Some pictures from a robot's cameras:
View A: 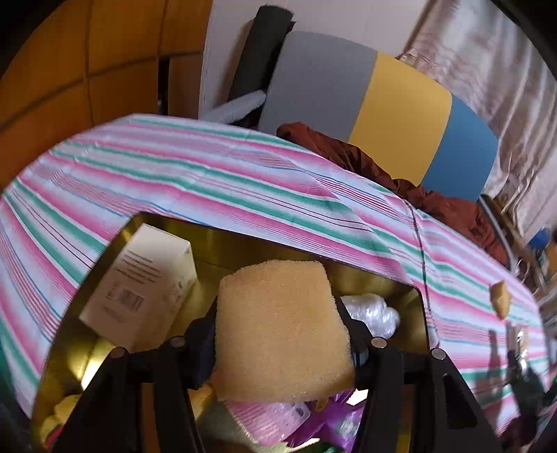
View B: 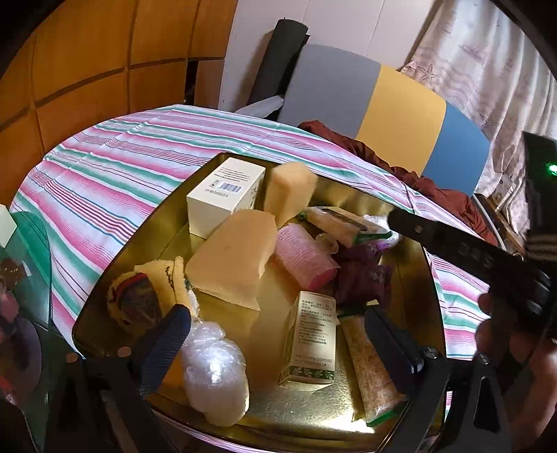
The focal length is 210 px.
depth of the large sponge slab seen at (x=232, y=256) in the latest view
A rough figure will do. 6 inches
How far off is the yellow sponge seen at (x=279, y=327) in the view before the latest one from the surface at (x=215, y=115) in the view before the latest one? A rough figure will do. 23 inches
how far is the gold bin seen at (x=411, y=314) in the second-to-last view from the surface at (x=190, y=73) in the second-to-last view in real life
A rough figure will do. 52 inches
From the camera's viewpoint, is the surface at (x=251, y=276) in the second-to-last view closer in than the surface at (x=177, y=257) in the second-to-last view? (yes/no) Yes
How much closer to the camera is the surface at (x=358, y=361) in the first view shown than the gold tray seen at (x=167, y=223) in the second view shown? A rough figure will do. 5 inches
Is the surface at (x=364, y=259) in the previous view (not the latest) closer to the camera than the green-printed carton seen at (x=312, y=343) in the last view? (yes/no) No
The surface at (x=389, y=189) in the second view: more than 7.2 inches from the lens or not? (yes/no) Yes
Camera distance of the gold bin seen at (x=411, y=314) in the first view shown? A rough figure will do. 6 inches
